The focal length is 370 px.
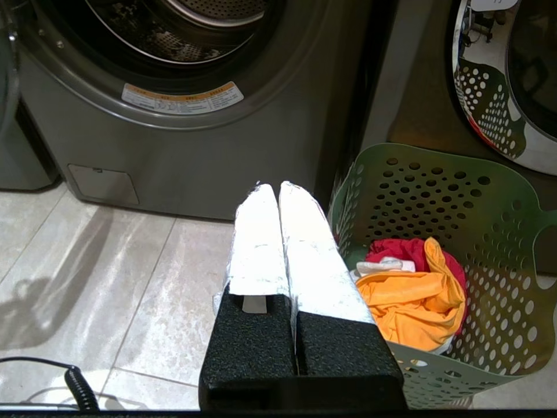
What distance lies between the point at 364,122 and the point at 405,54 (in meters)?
0.15

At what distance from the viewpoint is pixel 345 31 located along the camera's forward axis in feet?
1.96

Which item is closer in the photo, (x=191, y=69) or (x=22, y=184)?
(x=191, y=69)

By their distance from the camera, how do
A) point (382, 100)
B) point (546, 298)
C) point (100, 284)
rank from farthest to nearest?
point (100, 284)
point (382, 100)
point (546, 298)

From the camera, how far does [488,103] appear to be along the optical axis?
1.966ft

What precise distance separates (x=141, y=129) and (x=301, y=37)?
0.37 meters

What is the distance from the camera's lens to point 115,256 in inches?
35.36

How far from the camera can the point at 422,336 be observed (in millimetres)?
661

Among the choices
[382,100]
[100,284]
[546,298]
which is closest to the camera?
[546,298]

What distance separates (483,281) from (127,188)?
800 millimetres

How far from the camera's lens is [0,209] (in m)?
0.98

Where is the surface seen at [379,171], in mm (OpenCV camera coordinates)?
(192, -72, 744)

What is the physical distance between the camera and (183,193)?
90.7 centimetres

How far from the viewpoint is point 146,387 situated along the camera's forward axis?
0.70 m

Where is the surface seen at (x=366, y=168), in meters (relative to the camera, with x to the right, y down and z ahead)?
(0.164, -0.077, 0.721)

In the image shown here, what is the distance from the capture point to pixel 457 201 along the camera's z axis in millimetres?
750

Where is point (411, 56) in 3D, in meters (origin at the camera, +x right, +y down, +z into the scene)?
(0.201, -0.232, 0.589)

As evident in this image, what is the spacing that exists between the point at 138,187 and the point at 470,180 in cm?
72.4

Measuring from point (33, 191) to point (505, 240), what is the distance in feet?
3.79

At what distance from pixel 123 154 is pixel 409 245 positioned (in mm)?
653

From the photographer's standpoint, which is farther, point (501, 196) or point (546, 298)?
point (501, 196)

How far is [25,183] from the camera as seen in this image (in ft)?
3.22

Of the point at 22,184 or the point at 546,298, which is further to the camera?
the point at 22,184
